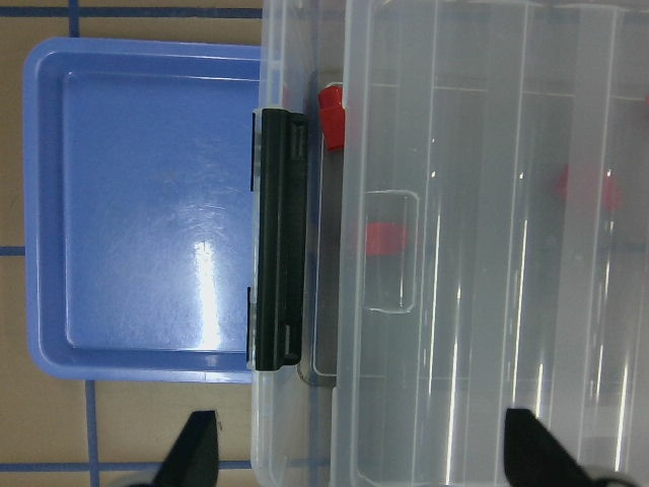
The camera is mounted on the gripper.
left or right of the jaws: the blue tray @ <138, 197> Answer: Left
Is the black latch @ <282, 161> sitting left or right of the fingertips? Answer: Left
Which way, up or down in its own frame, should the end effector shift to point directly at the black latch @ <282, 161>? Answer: Up
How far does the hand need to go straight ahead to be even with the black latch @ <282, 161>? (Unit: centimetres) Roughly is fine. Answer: 17 cm
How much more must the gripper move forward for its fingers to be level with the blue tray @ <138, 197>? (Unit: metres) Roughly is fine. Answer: 0.33 m
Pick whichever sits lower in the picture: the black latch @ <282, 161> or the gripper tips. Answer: The gripper tips
